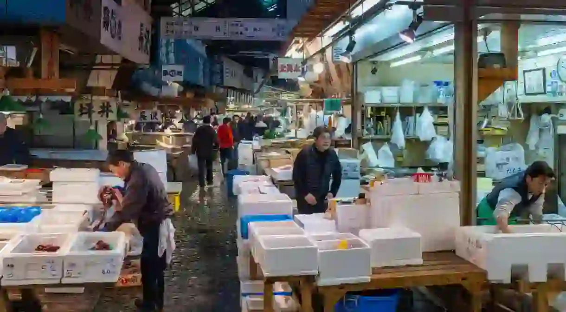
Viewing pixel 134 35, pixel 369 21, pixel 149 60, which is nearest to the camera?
pixel 369 21

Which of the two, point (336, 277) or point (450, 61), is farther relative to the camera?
point (450, 61)

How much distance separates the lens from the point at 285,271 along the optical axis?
4.38 metres

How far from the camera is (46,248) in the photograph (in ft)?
16.4

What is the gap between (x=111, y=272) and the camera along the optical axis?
4758mm

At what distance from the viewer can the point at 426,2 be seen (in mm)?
6824

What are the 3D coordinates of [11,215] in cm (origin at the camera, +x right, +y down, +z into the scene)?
(-272, 60, 620)

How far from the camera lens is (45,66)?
794 cm

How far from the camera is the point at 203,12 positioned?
83.6 feet

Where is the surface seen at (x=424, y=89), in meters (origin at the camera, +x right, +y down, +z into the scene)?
(2.31, -1.08, 10.09)

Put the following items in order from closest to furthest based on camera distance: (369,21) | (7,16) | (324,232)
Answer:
(324,232) < (7,16) < (369,21)

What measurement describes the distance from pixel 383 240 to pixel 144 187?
2538mm

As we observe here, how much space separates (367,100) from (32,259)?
22.7 feet

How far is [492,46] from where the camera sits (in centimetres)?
731

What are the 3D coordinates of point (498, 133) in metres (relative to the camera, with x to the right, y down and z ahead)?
(3.09, -0.33, 8.88)

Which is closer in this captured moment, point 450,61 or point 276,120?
point 450,61

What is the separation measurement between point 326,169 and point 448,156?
6.61 feet

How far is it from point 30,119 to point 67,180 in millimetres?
5785

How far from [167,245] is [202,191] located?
1025 centimetres

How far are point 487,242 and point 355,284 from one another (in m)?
1.08

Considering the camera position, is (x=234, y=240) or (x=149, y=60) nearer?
(x=234, y=240)

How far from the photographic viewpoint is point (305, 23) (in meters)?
7.81

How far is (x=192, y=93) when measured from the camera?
70.2ft
